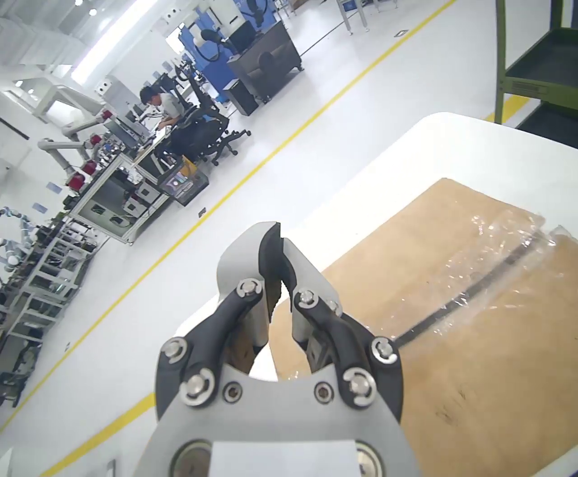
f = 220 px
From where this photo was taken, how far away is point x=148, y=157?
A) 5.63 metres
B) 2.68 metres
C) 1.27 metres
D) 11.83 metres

B

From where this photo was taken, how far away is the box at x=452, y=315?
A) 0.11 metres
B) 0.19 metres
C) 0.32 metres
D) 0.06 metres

B

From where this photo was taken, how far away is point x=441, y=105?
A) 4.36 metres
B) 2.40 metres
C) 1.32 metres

C

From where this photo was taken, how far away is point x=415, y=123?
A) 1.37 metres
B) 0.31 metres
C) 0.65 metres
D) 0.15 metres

A

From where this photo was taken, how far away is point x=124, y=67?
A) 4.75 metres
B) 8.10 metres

A

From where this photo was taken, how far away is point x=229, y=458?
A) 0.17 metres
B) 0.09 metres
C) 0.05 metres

C

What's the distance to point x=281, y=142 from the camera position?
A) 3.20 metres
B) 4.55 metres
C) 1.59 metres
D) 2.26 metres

D

